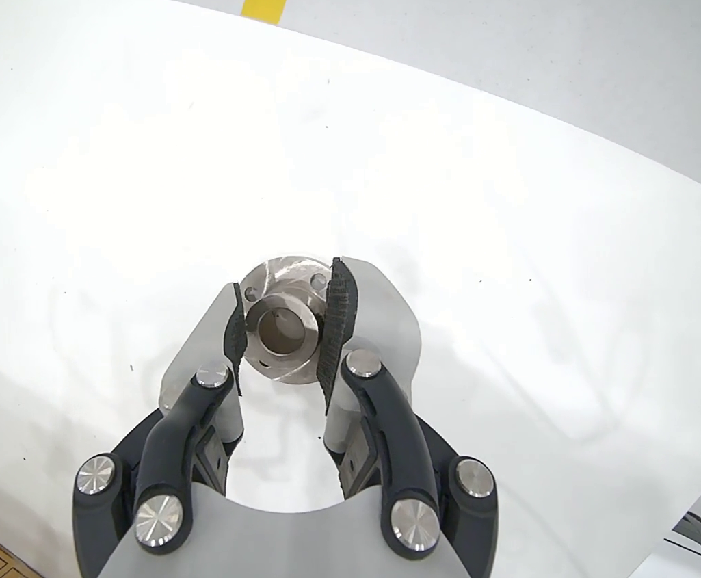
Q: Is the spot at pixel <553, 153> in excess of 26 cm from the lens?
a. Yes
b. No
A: b.
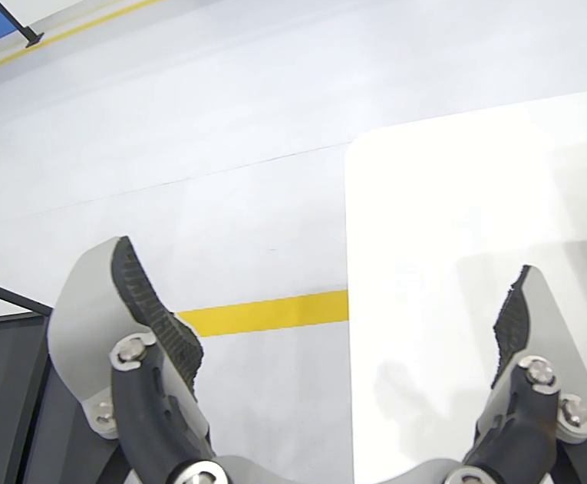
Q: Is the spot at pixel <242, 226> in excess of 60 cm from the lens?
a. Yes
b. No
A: a.
